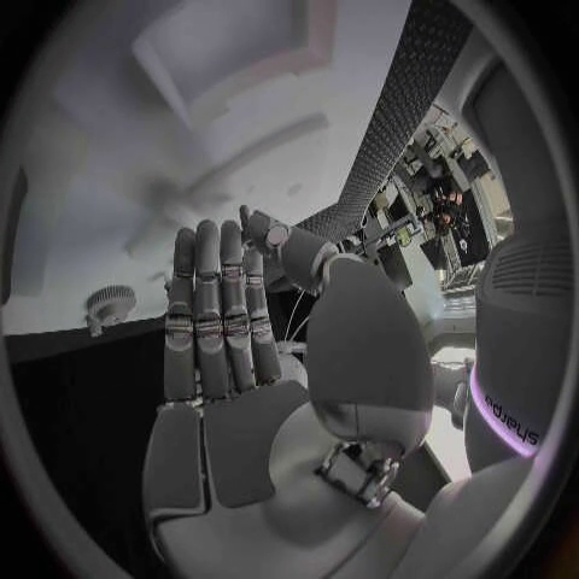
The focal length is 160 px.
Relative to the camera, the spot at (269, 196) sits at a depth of 140 mm.
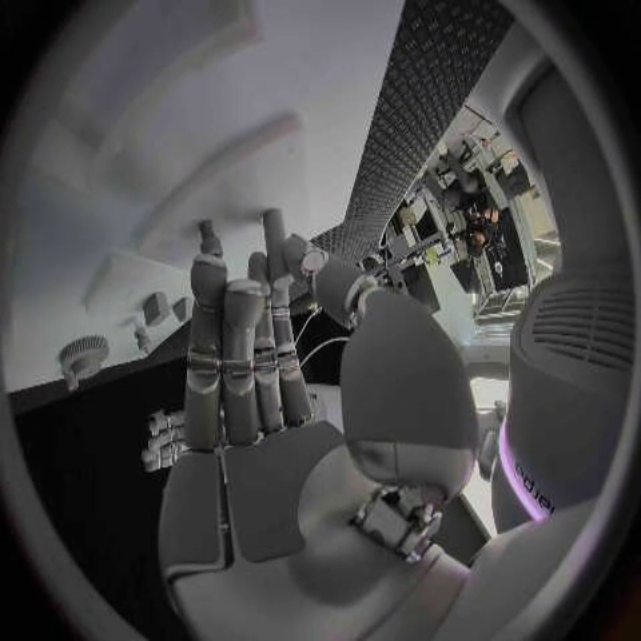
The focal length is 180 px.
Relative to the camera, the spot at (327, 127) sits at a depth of 79 mm.
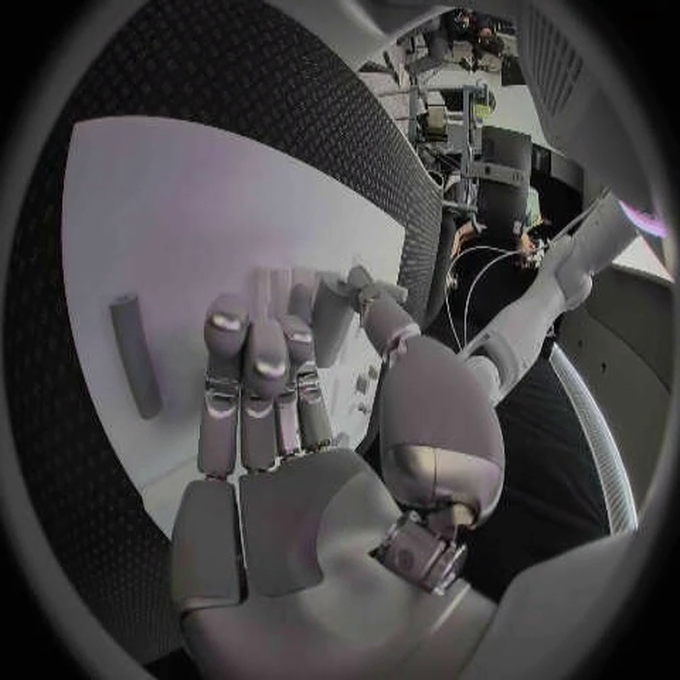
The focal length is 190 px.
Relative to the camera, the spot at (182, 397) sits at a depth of 92 mm.
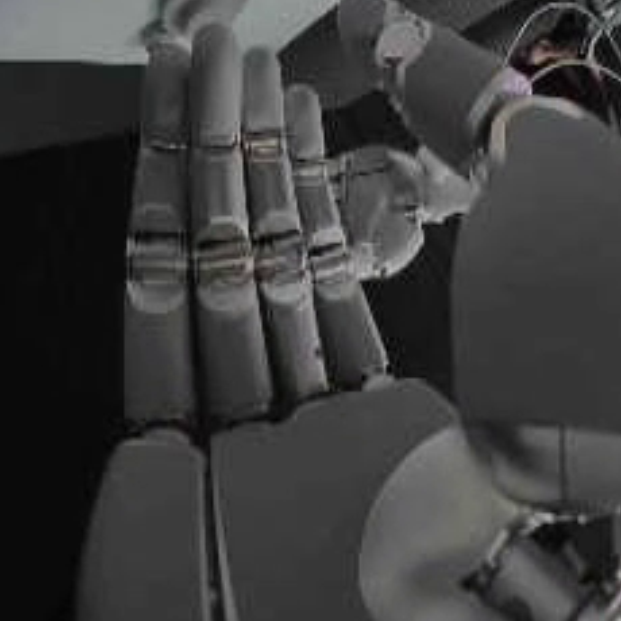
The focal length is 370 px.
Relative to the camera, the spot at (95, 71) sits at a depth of 232 mm.
